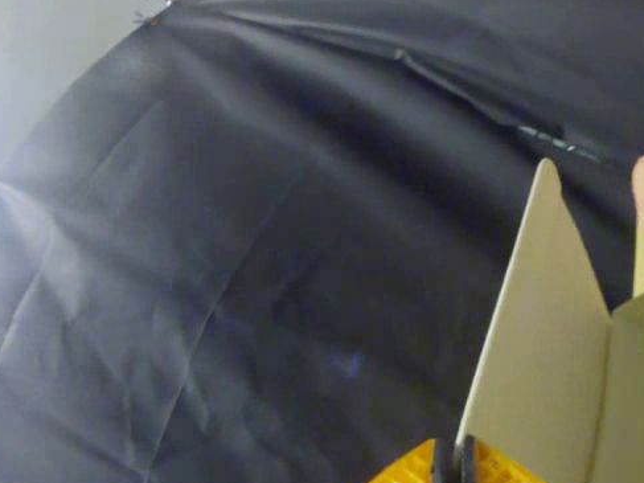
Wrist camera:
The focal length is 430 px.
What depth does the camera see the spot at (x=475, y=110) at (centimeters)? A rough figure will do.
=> about 84 centimeters
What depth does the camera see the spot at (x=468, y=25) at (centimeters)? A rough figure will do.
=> about 72 centimeters
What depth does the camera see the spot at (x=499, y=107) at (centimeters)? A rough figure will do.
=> about 84 centimeters
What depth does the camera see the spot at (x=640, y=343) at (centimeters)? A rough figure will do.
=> about 30 centimeters
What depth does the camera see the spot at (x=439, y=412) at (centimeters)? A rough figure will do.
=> about 60 centimeters
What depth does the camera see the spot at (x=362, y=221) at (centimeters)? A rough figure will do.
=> about 74 centimeters
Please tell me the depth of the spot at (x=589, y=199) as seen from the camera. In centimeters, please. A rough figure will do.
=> about 81 centimeters
